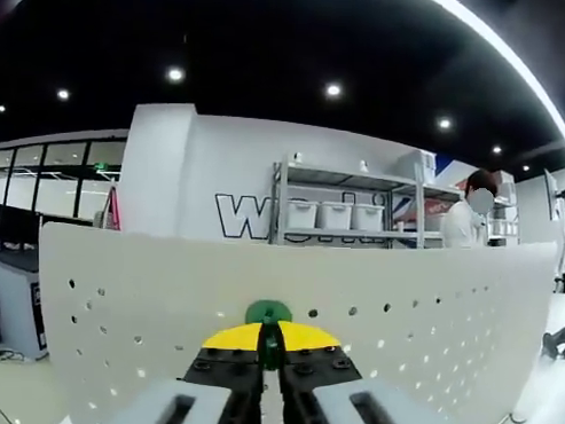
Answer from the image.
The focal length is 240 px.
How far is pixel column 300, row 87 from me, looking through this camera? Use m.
Estimated at 2.643 meters.
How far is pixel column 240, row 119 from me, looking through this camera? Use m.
Estimated at 2.737 meters.
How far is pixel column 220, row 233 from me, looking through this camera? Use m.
Estimated at 2.511 meters.
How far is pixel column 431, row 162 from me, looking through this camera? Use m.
Estimated at 2.580 meters.
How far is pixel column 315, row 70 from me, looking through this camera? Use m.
Estimated at 2.371 meters.
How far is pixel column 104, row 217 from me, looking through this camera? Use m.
Estimated at 1.882 meters.
